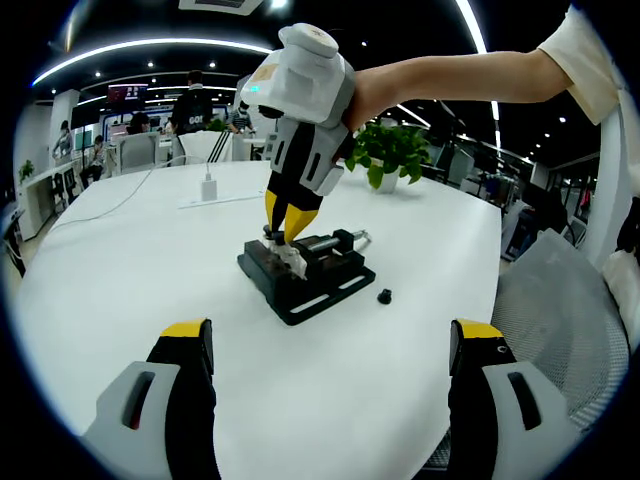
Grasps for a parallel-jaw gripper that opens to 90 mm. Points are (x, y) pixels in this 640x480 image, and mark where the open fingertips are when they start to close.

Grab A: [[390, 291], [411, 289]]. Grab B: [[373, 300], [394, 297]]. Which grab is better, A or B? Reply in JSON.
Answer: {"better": "B", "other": "misses"}

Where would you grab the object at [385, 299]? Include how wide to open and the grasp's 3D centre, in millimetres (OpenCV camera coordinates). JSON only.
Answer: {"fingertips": [[377, 288], [391, 310]], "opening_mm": 42, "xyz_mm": [70, 83, 251]}

